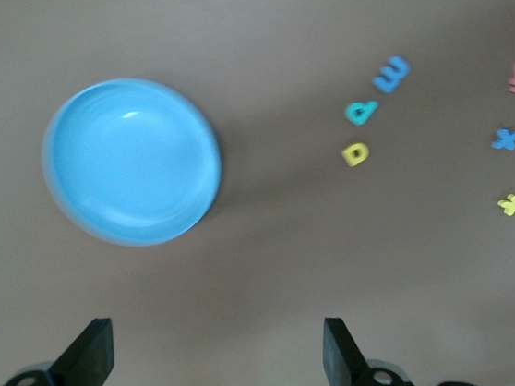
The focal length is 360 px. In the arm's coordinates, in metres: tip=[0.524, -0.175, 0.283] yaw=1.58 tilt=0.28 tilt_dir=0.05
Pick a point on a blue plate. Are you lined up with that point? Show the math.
Blue plate: pixel (131, 156)
Spot straight below the gripper: (229, 154)
Gap right in the image: about -0.118 m
Gap up in the image: about 0.002 m
Image right, in the arm's axes = (cos(yaw), sin(yaw)) = (cos(1.58), sin(1.58)) = (-0.009, 1.000)
Image up, in the arm's axes = (-sin(yaw), cos(yaw)) = (-1.000, -0.009)
Move = gap right * image right + gap up * image up = -0.118 * (-0.009, 1.000) + 0.002 * (-1.000, -0.009) = (-0.001, -0.118) m
Goal = tip + move = (0.524, -0.175) + (-0.001, -0.118) = (0.523, -0.293) m
Distance to move = sqrt((-0.001)^2 + (-0.118)^2) = 0.118 m
Lined up (within 0.02 m)? 0.118 >= 0.02, so no
